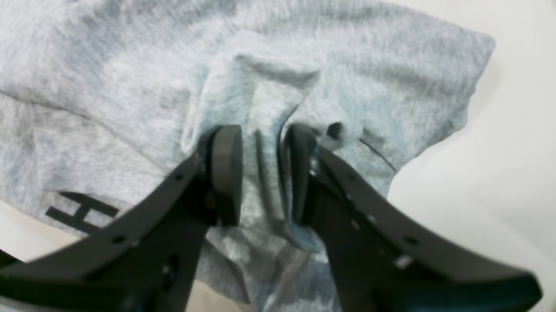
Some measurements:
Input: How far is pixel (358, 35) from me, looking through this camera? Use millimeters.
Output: 134 mm
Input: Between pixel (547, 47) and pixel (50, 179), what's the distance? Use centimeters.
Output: 34.2 cm
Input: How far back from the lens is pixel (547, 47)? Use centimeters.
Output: 17.4 cm
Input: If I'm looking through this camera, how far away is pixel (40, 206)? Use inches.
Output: 5.5 in
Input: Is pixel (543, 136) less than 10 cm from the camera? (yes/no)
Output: no
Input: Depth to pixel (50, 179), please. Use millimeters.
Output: 128 mm
